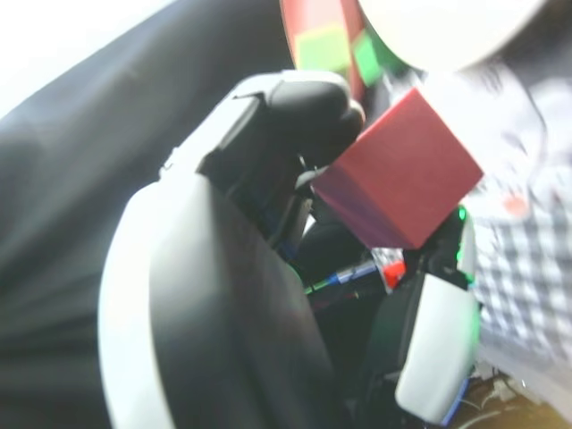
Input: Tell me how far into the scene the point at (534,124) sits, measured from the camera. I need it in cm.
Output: roughly 15.2 centimetres
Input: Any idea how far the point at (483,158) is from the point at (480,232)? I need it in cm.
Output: roughly 6.3 centimetres
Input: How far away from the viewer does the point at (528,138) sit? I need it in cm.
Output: roughly 15.9 centimetres
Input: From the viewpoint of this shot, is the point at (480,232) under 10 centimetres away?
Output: no
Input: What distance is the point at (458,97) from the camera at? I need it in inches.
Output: roughly 7.6 inches
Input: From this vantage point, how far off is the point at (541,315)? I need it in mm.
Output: roughly 207 millimetres
